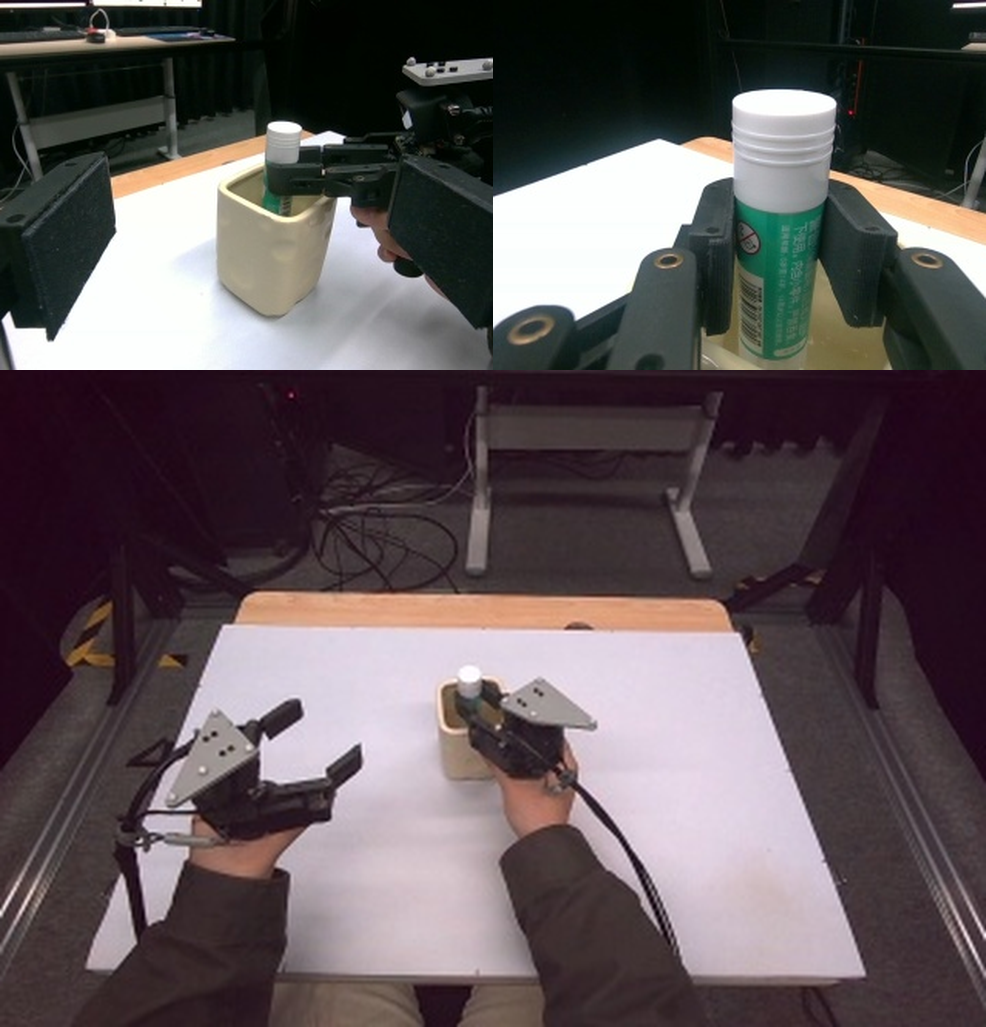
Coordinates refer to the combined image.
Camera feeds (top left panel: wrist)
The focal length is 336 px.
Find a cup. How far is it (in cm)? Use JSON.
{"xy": [272, 255], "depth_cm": 25.3}
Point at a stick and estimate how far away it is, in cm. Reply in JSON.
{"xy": [282, 150], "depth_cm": 25.9}
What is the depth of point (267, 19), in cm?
148.4
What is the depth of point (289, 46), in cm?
140.0
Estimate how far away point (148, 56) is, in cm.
118.0
